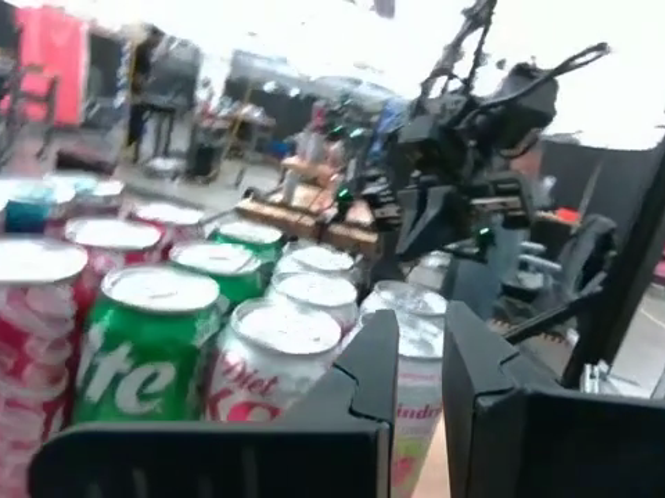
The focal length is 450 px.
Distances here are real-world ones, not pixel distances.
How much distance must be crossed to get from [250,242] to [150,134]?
18.839 ft

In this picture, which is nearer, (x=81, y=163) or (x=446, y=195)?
(x=446, y=195)

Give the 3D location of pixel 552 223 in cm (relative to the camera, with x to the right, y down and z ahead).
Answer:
(175.4, -20.3, 348.3)

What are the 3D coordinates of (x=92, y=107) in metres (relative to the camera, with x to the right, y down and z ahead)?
(-2.769, -1.640, 5.322)

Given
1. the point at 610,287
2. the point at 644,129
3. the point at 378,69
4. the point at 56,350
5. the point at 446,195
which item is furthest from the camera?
the point at 378,69

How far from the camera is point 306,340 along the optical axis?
21.4 centimetres

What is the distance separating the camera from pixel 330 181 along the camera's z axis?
2258 millimetres

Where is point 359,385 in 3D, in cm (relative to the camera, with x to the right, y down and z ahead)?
(0.4, 2.0, 6.6)

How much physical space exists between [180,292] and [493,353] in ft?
0.599

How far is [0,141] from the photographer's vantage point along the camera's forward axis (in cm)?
312.9

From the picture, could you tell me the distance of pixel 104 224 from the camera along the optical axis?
29.7 cm

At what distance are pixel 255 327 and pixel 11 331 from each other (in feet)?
0.346

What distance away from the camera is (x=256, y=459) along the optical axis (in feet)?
0.117

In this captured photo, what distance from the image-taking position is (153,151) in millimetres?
5575

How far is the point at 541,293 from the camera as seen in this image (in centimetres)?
266.6

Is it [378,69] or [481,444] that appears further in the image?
[378,69]

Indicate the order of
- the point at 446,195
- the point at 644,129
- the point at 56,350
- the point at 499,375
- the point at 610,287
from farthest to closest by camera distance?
the point at 644,129 > the point at 610,287 > the point at 446,195 > the point at 56,350 > the point at 499,375

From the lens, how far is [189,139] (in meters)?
5.576

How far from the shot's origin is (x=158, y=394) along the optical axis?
0.696 ft

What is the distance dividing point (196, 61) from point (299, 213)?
4207 mm

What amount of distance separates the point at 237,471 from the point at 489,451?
0.049 metres

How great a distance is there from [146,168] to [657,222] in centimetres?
579.3

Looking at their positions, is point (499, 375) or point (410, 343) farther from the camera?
point (410, 343)
